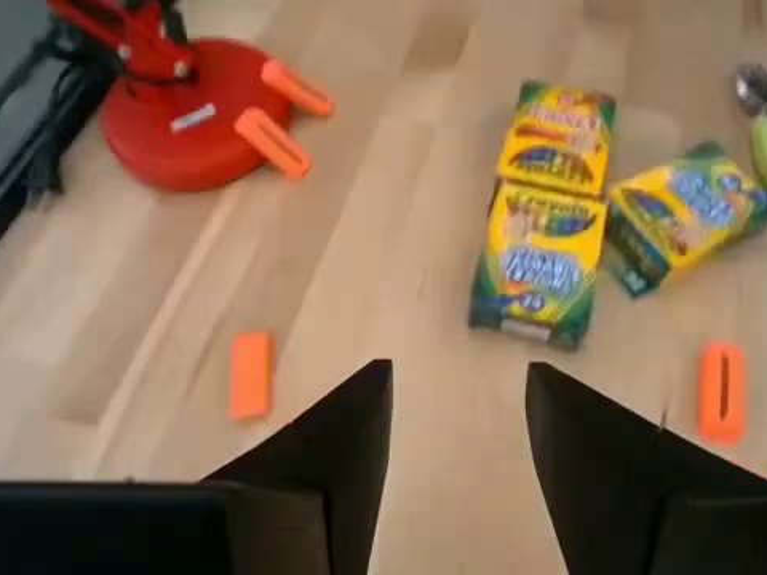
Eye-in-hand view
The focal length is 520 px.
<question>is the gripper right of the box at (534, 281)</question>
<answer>no</answer>
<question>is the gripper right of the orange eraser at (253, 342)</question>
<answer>yes</answer>
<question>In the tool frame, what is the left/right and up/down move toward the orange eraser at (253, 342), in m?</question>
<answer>left 0.110 / down 0.087</answer>
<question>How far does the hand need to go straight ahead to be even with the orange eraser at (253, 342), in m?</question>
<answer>0.202</answer>
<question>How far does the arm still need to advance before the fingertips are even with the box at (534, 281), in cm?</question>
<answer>21.2</answer>
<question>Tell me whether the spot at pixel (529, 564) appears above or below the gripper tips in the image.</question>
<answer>below</answer>
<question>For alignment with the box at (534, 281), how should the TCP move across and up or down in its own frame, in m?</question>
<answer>right 0.068 / down 0.049</answer>
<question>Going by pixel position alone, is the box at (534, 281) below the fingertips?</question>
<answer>no</answer>
